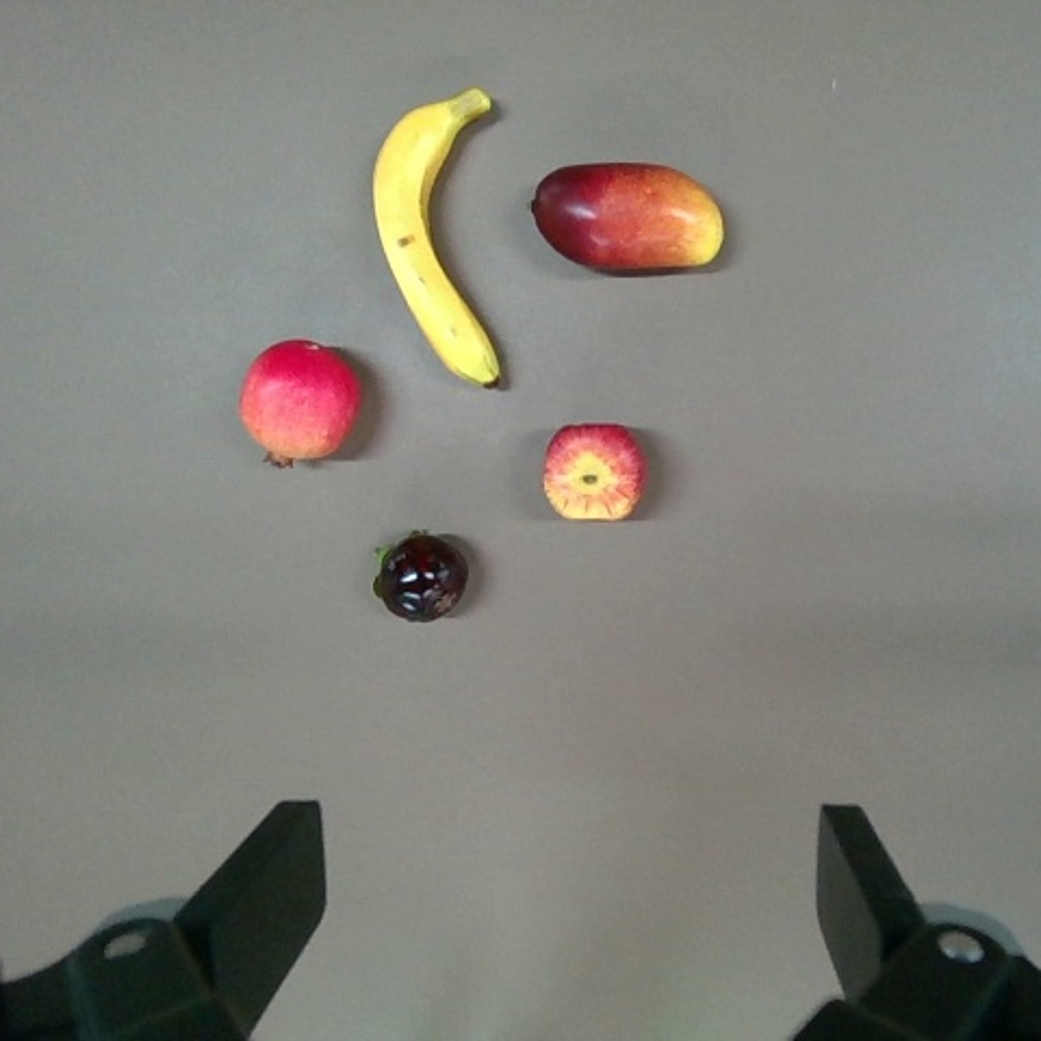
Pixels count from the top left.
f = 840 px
<question>What is the Euclidean distance between the small red apple at column 595, row 460 and the banana at column 415, row 150?
[A] 51 cm
[B] 23 cm</question>
<answer>B</answer>
<question>Is the small red apple at column 595, row 460's width under 10 cm?
[A] Yes
[B] No</question>
<answer>A</answer>
<question>need width of the dark round fruit
[A] 23 cm
[B] 6 cm
[C] 3 cm
[D] 12 cm</question>
<answer>B</answer>
<question>Find the distance between the banana and the camera.
[A] 114 cm
[B] 54 cm</question>
<answer>B</answer>
